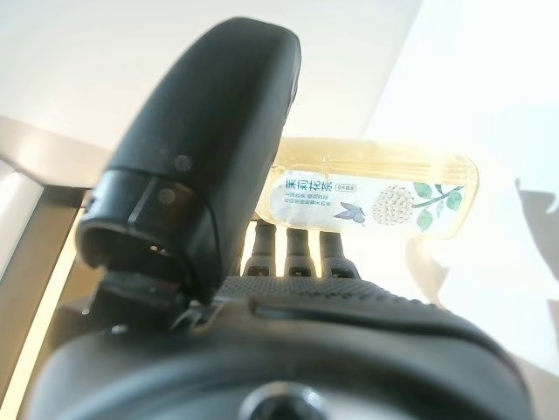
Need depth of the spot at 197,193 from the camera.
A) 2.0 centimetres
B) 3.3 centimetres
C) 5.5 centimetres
C) 5.5 centimetres
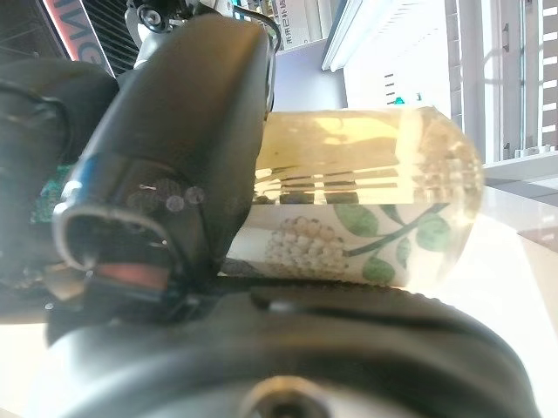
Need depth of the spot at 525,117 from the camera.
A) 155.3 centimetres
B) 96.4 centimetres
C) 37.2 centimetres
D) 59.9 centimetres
C) 37.2 centimetres
